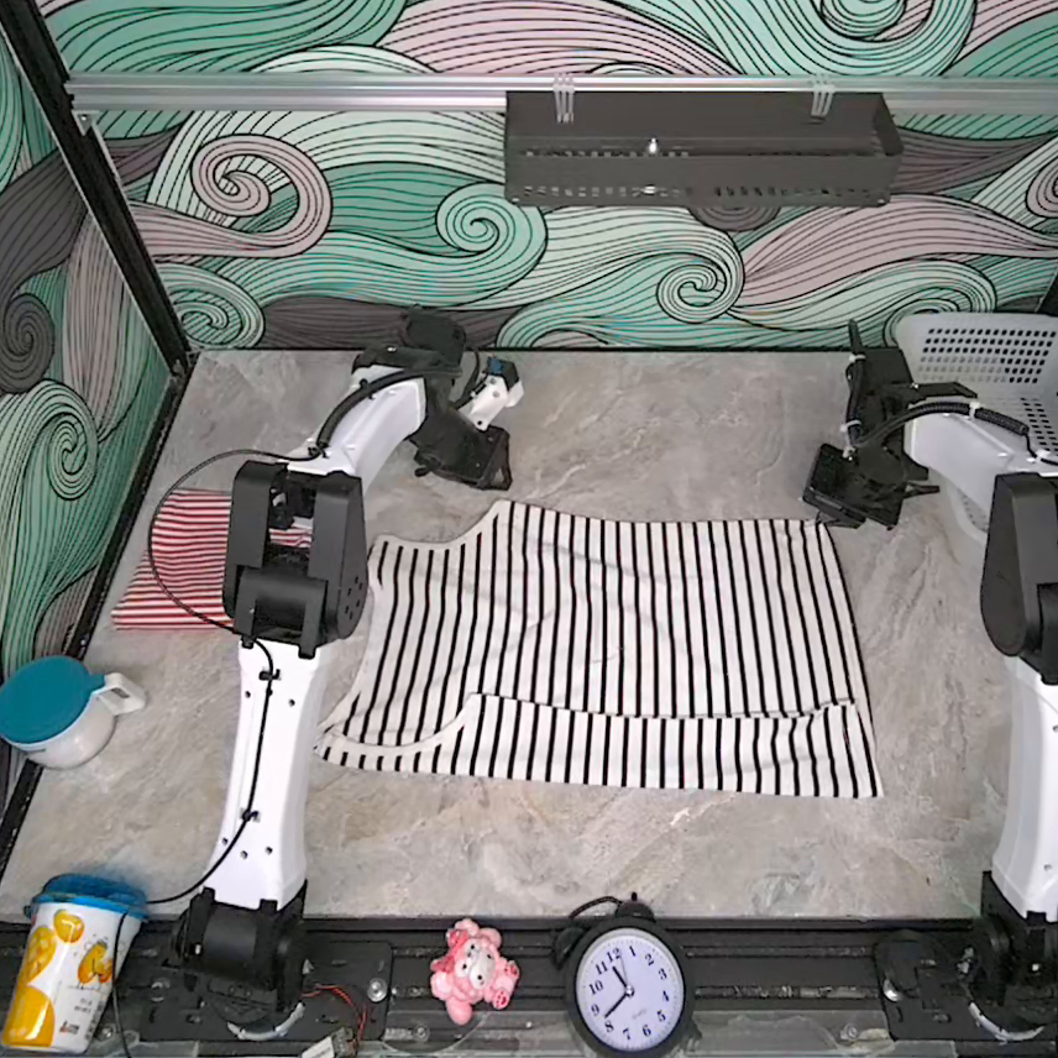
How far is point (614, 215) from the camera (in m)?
1.095
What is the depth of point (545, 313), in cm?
121.5
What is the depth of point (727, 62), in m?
0.962
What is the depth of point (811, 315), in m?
1.236
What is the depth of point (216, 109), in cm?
100.9
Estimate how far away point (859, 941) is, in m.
0.777
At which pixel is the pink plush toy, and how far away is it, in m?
(470, 970), 0.726 m
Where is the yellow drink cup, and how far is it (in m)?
(80, 925), 0.718 m
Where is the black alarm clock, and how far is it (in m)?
(630, 986), 0.727 m
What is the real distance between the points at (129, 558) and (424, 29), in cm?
67.3
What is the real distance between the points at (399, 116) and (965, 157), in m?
0.658
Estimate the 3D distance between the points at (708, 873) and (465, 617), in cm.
35.0
